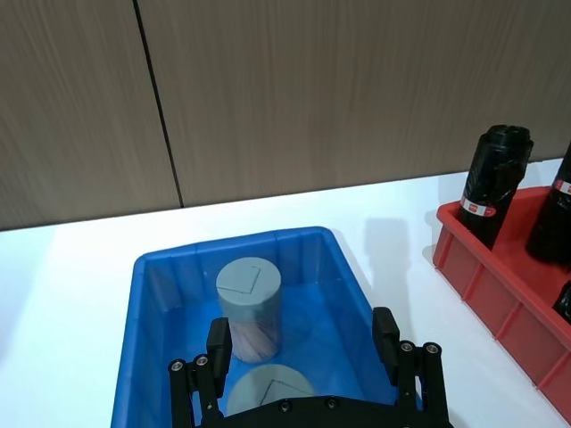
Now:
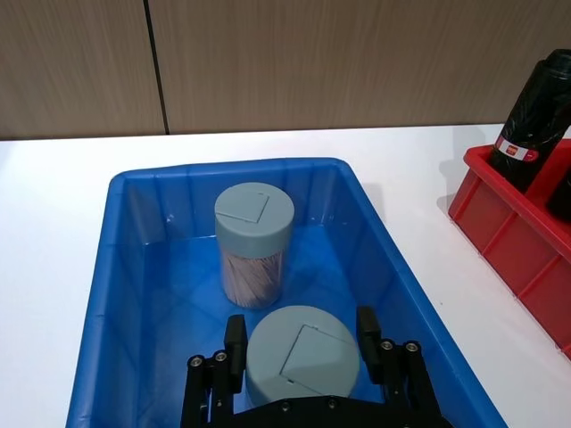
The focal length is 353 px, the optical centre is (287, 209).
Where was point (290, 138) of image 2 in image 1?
[289, 202]
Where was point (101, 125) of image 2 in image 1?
[126, 205]
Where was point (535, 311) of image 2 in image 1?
[512, 352]
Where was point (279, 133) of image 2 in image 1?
[280, 197]
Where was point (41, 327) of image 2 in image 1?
[81, 389]
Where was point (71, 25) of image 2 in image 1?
[101, 131]
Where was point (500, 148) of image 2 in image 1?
[464, 206]
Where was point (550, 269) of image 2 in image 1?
[516, 313]
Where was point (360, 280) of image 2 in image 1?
[346, 333]
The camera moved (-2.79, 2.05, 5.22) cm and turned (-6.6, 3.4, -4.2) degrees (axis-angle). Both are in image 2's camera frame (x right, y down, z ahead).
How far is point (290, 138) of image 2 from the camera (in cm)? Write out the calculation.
Match in image 1: (289, 202)
Lens distortion: small
With the camera's turn undone = (289, 202) rotated by (6.6, -3.4, 4.2) degrees = (270, 160)
Parallax in y = 160 - 138 = 22 px
Pixels from centre = 160 - 209 = -49 px
Depth = (focal length * move down - pixels from centre * move ahead) / parallax = (353 * 2.05 - (-49) * 5.22) / 22 = (723.65 - (-255.78)) / 22 = 979.43 / 22 = 44.5 cm
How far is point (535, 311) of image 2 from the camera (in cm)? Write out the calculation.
Match in image 1: (512, 352)
Lens distortion: small
With the camera's turn undone = (512, 352) rotated by (6.6, -3.4, 4.2) degrees = (467, 317)
Parallax in x = 467 - 535 = -68 px
Pixels from centre = 467 - 287 = 180 px
Depth = (focal length * move right - pixels from centre * move ahead) / parallax = (353 * (-2.79) - 180 * 5.22) / (-68) = (-984.87 - 939.6) / (-68) = -1924.47 / (-68) = 28.3 cm
